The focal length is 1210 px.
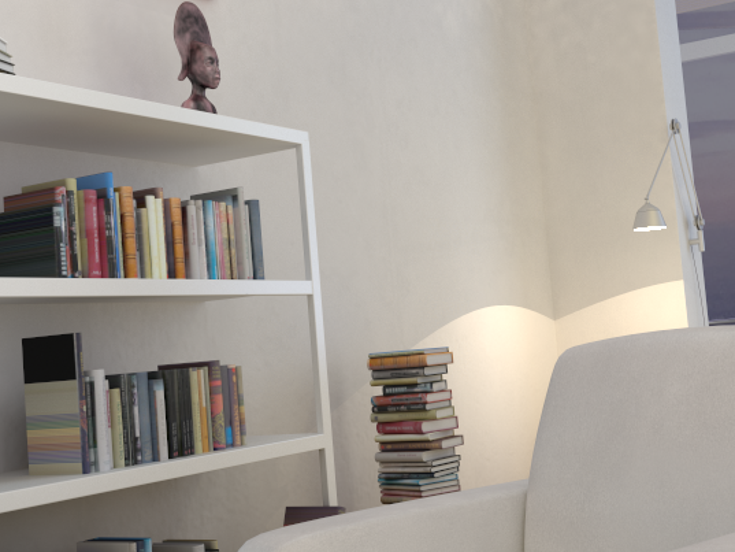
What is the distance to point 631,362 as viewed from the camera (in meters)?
2.22

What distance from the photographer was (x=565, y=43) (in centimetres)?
633

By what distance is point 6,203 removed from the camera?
3.04 m

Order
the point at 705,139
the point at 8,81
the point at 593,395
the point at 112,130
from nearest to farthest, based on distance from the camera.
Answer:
the point at 593,395 → the point at 8,81 → the point at 112,130 → the point at 705,139

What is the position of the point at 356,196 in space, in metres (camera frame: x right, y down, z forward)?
(-0.04, -0.32, 4.83)

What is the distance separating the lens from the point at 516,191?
6122 millimetres

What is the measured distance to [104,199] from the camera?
306cm

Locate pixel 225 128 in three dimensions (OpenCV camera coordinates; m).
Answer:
(-0.40, -0.42, 3.42)

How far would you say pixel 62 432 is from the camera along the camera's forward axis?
117 inches

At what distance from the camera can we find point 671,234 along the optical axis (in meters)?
6.02

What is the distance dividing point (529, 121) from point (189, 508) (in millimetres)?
3269

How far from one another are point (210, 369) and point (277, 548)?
54.5 inches

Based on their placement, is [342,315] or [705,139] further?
[705,139]

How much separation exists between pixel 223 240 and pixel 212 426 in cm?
53

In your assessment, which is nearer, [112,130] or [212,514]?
[112,130]

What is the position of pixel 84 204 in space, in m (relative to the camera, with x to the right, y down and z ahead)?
(-0.70, -0.18, 3.03)

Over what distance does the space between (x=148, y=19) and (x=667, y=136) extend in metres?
3.08

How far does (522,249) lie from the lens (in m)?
6.10

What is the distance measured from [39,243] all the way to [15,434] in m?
0.63

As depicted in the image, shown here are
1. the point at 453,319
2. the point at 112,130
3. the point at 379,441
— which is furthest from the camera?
the point at 453,319

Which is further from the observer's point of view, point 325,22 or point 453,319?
point 453,319

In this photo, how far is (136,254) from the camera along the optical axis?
3141 millimetres

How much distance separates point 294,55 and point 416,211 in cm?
99
